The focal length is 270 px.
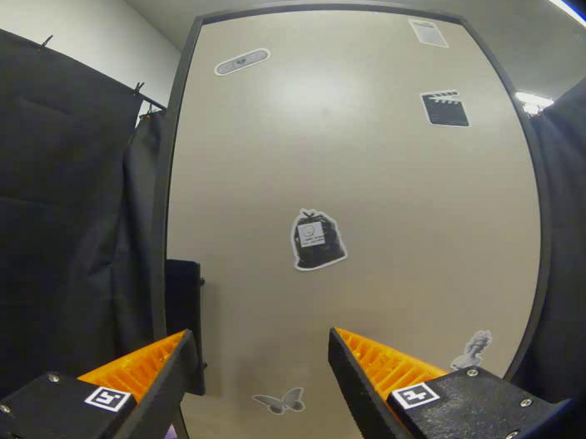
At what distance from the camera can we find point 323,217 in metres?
0.215

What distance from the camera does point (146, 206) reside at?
0.857 meters

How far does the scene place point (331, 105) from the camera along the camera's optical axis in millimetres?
223

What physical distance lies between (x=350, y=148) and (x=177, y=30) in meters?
2.340

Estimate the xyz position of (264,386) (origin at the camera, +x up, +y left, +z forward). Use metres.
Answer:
(-0.183, 0.022, 0.207)

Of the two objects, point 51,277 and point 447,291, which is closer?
point 447,291

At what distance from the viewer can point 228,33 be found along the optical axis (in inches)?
9.87

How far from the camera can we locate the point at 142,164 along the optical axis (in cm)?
92.1

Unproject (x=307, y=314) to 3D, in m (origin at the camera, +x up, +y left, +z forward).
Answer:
(-0.090, -0.014, 0.209)

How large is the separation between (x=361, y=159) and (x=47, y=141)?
36.56 inches

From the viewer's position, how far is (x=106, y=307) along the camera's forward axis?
2.248 ft

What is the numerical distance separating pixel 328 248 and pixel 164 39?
251.4cm

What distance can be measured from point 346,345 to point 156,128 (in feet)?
4.093

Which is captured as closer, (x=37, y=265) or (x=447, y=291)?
(x=447, y=291)

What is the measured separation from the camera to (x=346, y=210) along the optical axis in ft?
0.698

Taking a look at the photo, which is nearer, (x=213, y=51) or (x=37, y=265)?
(x=213, y=51)

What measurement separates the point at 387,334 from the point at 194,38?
0.444 metres

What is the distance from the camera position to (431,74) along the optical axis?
8.28 inches

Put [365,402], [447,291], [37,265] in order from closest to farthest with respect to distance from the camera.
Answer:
[365,402] < [447,291] < [37,265]

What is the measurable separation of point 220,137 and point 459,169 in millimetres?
225

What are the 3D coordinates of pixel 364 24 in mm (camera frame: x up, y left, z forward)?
(264, -97, 227)

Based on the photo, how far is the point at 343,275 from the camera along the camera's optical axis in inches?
8.19

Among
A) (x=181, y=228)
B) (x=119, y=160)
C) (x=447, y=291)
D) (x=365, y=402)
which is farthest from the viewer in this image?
(x=119, y=160)
